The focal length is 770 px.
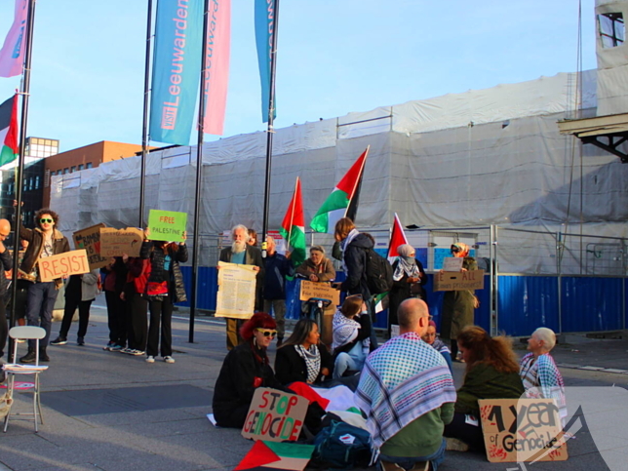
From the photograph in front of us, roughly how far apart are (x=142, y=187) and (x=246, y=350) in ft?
31.8

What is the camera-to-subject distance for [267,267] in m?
11.5

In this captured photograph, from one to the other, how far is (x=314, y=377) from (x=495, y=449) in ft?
6.86

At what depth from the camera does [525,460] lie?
20.1 ft

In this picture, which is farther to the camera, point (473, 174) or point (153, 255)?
point (473, 174)

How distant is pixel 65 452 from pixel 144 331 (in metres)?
5.78

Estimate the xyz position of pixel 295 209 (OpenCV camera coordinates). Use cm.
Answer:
(-30, -43, 1257)

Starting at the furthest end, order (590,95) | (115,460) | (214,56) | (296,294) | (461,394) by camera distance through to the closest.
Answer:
(590,95) > (296,294) > (214,56) > (461,394) > (115,460)

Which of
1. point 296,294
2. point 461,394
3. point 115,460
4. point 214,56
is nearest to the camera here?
point 115,460

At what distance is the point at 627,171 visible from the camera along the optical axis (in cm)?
2135

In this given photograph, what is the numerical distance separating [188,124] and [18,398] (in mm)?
7788

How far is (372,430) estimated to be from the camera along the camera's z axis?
5.45 meters

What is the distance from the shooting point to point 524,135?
23473mm

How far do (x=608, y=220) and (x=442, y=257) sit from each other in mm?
6370

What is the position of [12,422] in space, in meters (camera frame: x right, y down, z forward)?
(-2.58, 1.60, 6.45)

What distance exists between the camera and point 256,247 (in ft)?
37.8

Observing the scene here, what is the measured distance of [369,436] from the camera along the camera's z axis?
582 cm

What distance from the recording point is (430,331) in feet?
25.7

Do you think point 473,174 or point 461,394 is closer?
point 461,394

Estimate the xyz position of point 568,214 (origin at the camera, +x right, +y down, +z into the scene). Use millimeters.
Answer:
(7002, -608, 22192)

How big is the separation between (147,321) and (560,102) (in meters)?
16.6

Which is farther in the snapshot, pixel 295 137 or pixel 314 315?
pixel 295 137

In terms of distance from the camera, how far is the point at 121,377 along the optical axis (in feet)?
30.3
